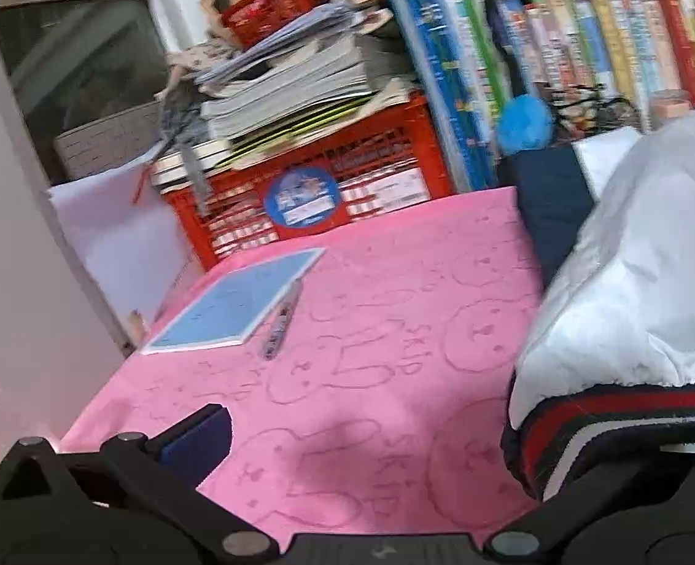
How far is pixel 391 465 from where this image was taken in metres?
0.212

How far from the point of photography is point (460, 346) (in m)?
0.275

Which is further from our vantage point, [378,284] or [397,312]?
[378,284]

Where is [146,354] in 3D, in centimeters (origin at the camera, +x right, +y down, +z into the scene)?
(-22.3, 7.7, 46.9)

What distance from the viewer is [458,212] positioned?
1.572 ft

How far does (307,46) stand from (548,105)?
29.0 centimetres

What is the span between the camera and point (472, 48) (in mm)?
467

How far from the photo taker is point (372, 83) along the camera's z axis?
0.439m

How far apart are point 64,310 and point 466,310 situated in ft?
1.302

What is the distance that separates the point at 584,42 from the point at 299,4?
35.9 cm

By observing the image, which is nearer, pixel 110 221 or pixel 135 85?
pixel 110 221

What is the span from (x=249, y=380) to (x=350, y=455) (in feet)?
0.446

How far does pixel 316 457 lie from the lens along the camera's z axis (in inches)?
9.32

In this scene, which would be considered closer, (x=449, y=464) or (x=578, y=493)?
(x=578, y=493)

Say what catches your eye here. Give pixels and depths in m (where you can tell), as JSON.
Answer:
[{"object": "jacket", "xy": [691, 280]}, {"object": "pen", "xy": [281, 331], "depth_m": 0.387}, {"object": "pink mat", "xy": [384, 331], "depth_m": 0.326}, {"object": "round blue sticker", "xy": [301, 198], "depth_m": 0.574}, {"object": "light blue notebook", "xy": [237, 308], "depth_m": 0.475}]

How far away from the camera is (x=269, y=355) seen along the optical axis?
354mm

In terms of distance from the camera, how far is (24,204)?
0.391 m

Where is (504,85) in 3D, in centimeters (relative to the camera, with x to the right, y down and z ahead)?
(17.9, -23.3, 48.0)
